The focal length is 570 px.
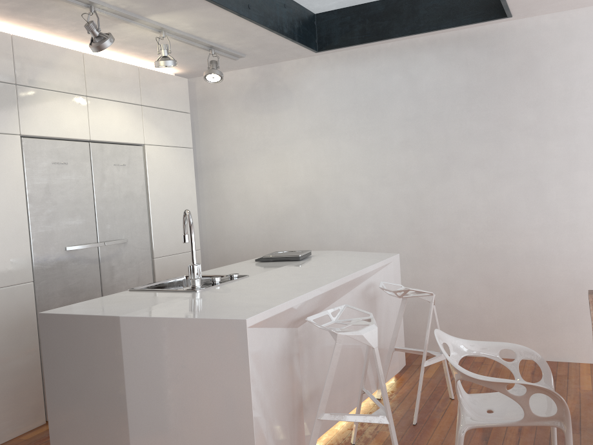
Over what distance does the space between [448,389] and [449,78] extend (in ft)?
7.56

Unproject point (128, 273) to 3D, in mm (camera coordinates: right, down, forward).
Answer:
(-1278, 389, 4383)

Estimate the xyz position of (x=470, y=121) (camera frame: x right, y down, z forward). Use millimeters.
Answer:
(1317, -764, 4322)

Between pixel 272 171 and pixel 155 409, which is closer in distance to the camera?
pixel 155 409

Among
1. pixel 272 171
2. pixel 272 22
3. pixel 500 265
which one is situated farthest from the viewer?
pixel 272 171

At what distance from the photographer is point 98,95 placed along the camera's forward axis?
4.17 metres

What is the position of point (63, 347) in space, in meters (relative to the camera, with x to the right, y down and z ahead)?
(-0.99, 0.53, 2.46)

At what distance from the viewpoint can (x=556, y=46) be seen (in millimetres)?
4024

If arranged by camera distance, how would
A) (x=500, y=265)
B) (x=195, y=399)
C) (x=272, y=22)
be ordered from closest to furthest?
(x=195, y=399)
(x=272, y=22)
(x=500, y=265)

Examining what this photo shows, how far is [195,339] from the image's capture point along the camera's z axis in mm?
2263

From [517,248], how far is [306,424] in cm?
223

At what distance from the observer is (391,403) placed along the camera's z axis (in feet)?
11.7

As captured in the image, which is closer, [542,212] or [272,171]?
[542,212]

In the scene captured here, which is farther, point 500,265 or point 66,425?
point 500,265

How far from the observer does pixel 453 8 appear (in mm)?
4185

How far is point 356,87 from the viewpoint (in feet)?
15.4

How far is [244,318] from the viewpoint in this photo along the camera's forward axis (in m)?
2.25

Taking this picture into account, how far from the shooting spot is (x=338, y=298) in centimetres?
325

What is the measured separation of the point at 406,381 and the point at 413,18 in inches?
105

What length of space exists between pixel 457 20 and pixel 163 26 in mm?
2102

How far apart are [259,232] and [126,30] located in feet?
6.87

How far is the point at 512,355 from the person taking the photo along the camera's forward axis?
4307 mm

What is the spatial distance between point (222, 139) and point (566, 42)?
294cm
